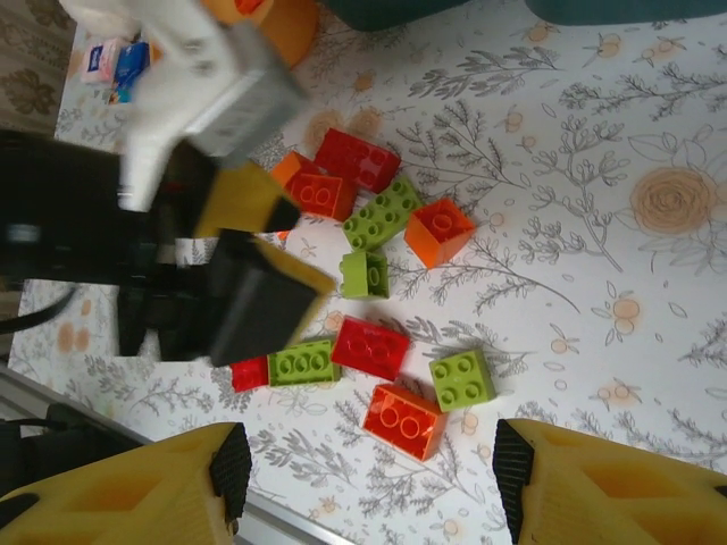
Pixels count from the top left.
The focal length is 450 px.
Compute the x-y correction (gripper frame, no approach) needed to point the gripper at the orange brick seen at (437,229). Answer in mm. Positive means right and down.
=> 47, 26
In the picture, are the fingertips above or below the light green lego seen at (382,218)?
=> below
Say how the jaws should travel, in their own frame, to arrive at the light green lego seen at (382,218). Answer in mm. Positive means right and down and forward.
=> 12, 31, 245
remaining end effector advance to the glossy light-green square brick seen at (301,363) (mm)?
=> 219
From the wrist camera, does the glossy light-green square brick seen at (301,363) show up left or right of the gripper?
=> left
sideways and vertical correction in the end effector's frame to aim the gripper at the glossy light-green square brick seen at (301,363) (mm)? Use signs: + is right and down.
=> -51, 143
